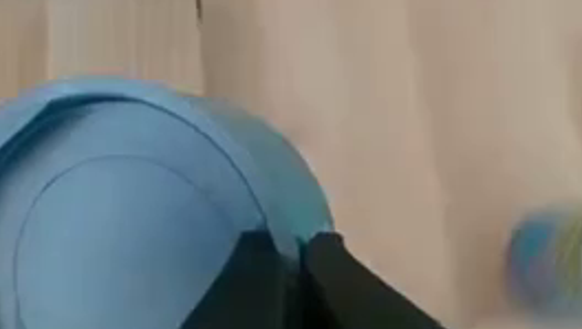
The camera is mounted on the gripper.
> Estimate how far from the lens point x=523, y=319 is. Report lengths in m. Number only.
0.43
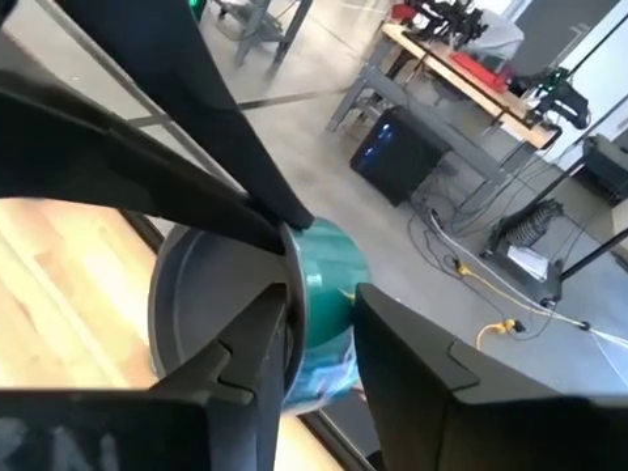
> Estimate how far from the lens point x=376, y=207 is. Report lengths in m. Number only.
2.82
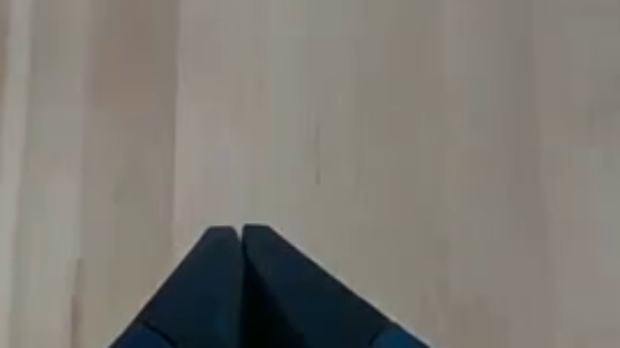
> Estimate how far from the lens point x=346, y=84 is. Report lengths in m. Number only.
0.40
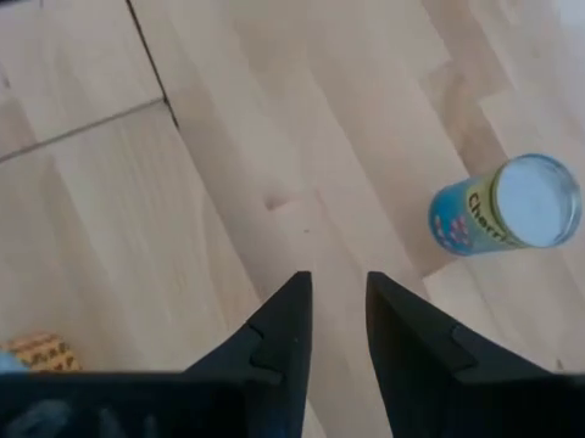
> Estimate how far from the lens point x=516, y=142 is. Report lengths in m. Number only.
0.38
